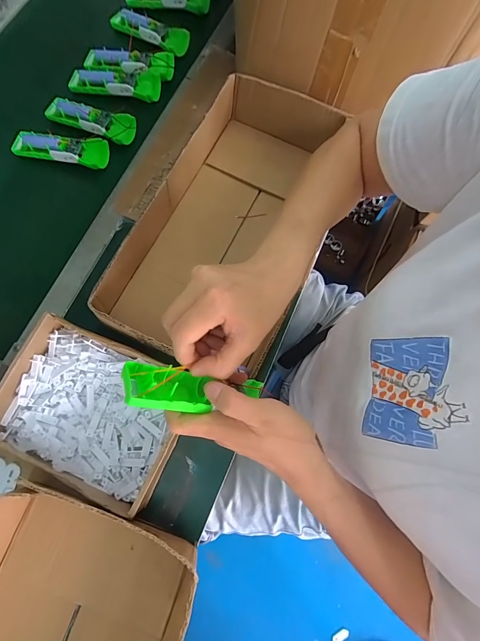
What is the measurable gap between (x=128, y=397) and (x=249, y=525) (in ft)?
1.419

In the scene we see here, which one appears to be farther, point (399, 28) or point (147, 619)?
point (399, 28)

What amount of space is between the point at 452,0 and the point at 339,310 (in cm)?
40.5

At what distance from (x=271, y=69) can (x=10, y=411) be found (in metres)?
0.609

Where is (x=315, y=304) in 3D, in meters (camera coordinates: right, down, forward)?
(0.126, -0.024, 0.607)

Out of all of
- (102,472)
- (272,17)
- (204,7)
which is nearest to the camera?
(102,472)

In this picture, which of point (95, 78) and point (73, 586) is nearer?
point (73, 586)

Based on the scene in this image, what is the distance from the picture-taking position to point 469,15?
0.474 metres

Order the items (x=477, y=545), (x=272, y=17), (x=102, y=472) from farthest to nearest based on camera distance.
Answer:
(x=272, y=17)
(x=102, y=472)
(x=477, y=545)

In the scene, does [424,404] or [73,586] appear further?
[73,586]

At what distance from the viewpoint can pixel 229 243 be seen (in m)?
0.513

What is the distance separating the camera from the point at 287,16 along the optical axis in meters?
0.477

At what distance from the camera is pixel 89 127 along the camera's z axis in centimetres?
54.1

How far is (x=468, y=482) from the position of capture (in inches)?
8.99

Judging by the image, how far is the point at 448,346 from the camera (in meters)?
0.262

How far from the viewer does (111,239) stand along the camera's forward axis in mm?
506

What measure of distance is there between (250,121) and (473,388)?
0.509 metres

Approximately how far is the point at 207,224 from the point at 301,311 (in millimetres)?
217

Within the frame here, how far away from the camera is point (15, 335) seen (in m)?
0.838

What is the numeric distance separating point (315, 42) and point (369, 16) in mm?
66

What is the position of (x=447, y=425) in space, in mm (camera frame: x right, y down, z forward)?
(139, 73, 241)

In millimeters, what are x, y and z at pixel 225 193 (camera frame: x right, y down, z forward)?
(-28, -195, 535)

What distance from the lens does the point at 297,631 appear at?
93.6 centimetres
